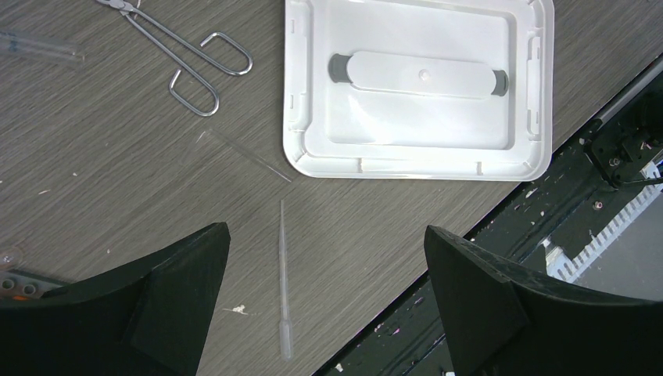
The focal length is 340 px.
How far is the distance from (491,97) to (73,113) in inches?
16.22

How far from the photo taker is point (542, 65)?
0.379m

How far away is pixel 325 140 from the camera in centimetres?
33.1

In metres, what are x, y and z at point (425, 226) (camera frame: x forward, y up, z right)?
(0.361, -0.041, 0.101)

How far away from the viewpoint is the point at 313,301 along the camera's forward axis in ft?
1.106

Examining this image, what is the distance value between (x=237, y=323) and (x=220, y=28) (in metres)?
0.280

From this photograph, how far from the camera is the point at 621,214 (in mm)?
411

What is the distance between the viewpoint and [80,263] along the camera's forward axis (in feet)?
0.964

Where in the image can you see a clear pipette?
(283, 290)

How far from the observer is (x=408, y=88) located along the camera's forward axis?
1.153 ft

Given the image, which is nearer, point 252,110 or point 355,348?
point 252,110

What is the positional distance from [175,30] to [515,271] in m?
0.336

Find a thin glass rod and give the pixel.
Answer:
(274,170)

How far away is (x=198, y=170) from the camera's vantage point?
0.313 meters

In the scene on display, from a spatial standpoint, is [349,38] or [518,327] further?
[349,38]

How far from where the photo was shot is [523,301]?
73 mm

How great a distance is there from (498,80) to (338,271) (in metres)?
0.273

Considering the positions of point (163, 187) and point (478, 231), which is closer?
point (163, 187)

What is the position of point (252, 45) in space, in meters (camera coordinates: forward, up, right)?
(0.323, 0.137, -0.076)

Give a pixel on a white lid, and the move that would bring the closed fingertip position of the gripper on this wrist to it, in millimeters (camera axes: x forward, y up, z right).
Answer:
(418,85), offset (205, 126, 95)
